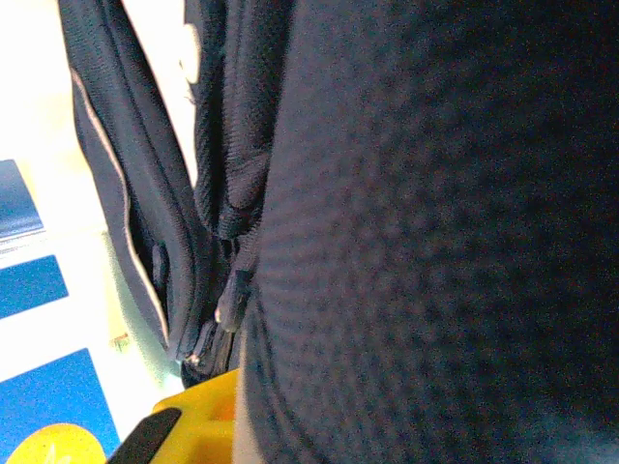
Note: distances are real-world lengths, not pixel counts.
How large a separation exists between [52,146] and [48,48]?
0.602 feet

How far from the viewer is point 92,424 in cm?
69.0

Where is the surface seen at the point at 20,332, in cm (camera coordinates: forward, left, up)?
(70.1, 53.5, -18.7)

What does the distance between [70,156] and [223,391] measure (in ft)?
2.180

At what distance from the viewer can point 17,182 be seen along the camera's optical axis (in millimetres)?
603

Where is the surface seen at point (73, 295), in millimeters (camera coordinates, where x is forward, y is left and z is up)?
(761, 474, -128)

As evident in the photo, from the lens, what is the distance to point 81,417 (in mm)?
688

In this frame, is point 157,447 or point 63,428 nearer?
point 157,447

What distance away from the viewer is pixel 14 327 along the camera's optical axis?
0.701 meters

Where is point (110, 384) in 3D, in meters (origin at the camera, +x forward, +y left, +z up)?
(0.726, 0.379, -0.293)

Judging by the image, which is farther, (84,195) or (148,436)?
(84,195)

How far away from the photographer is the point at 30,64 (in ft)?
1.430

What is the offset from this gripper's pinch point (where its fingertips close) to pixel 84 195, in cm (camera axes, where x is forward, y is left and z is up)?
(62.7, 42.8, 10.3)

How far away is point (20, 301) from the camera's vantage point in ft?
2.363

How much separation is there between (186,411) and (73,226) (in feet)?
2.884

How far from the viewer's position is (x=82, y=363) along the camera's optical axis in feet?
2.366

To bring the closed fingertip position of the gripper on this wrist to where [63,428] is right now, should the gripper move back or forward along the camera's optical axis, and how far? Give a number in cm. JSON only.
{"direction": "forward", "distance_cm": 57.6}

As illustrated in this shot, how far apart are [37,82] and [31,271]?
44.4 cm

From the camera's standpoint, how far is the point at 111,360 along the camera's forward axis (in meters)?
0.742

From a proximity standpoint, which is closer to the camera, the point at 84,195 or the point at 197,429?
the point at 197,429

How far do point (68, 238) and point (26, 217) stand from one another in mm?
107

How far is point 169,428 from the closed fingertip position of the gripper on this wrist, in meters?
0.042

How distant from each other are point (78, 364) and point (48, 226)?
0.282 meters

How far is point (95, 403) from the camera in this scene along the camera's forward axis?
2.309 feet
